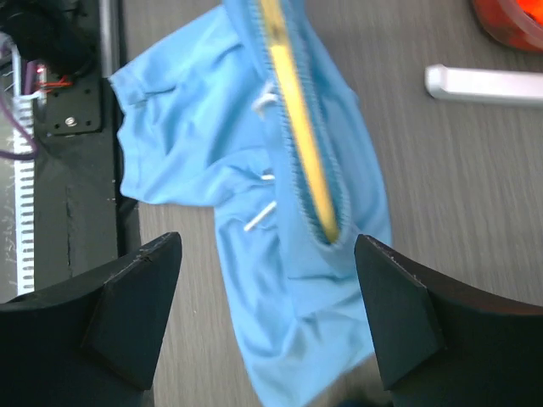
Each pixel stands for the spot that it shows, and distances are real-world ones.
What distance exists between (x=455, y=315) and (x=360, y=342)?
13.18 inches

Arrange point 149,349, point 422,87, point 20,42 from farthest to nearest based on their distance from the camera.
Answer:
point 422,87 → point 20,42 → point 149,349

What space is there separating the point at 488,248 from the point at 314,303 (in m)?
0.215

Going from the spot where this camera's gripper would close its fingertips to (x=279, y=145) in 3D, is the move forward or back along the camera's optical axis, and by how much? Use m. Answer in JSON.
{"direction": "forward", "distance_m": 0.200}

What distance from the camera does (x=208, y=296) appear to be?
0.388 meters

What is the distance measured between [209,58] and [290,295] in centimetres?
28.8

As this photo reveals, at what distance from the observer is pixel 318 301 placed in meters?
0.329

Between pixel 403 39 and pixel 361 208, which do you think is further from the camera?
pixel 403 39

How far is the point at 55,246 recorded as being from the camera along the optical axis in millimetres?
399

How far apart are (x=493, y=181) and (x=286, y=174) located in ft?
0.800

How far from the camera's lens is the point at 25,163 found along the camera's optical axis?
409 millimetres

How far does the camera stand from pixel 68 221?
40.1 cm

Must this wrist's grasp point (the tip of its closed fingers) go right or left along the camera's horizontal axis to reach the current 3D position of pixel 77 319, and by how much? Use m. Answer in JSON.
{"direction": "left", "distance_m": 0.040}

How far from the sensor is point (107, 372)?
0.085 m

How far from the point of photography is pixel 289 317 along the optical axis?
1.200 feet

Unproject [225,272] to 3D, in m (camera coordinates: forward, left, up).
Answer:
(0.374, 0.053, -0.078)

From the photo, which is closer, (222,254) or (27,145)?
(222,254)

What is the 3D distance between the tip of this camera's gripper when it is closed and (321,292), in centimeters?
20.0

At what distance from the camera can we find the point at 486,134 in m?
0.386

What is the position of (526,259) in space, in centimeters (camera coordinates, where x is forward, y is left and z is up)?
(37.3, -28.8, -6.4)

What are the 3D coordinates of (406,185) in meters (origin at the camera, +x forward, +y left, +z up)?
(0.386, -0.156, 0.021)

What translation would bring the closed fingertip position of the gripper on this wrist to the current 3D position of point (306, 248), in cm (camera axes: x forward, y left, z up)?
(19.1, -3.7, -2.8)

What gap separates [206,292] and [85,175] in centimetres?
20.7

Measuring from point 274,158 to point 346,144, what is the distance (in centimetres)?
8.3

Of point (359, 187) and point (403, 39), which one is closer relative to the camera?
point (359, 187)

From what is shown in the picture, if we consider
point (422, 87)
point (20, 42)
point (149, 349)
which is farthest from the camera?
point (422, 87)

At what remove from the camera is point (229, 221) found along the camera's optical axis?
0.383 m
